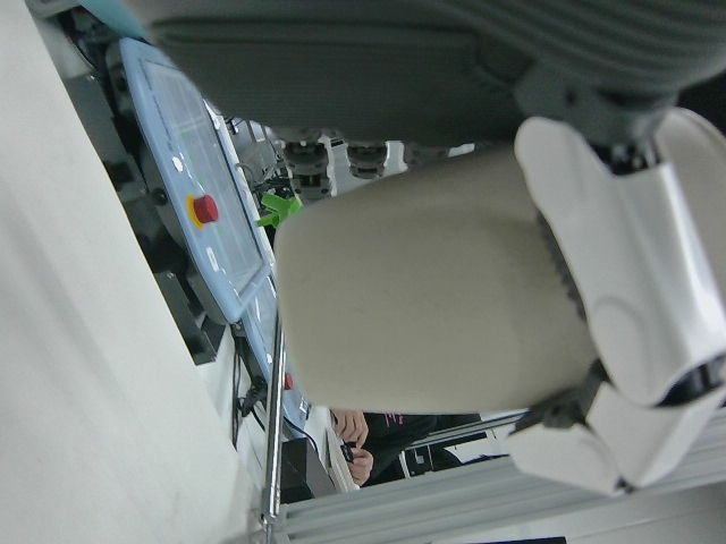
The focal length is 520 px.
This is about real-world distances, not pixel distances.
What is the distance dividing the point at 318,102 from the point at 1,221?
273mm

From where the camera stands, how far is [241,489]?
0.48 metres

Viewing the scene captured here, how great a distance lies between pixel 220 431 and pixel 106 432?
0.532 feet

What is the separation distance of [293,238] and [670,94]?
0.258ft

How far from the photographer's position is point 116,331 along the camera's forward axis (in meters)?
0.36

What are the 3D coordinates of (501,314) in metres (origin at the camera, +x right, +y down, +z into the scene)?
(0.027, 0.009, 0.104)

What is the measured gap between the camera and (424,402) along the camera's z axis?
11.3 centimetres

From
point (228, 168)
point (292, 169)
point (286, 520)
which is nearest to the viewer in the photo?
point (292, 169)

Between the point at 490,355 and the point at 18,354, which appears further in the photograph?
the point at 18,354

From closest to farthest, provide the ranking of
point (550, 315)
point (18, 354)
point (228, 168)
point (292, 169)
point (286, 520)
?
point (550, 315), point (292, 169), point (18, 354), point (286, 520), point (228, 168)

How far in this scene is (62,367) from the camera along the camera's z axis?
0.985ft

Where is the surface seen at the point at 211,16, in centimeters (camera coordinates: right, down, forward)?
(-2.2, -3.6, 7.5)

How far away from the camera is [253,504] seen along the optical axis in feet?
1.65

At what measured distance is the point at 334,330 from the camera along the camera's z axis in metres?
0.11

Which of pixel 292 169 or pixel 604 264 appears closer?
pixel 604 264

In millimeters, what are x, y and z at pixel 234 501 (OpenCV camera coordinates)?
(-115, 205, 463)

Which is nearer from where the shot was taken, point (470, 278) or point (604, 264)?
point (604, 264)

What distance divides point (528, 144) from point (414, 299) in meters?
0.04

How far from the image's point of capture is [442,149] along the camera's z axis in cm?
12.2

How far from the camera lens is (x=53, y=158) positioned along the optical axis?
34.2cm

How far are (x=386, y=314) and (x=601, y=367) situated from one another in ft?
0.14

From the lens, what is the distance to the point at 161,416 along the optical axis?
38.7cm

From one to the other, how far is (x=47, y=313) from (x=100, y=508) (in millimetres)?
116
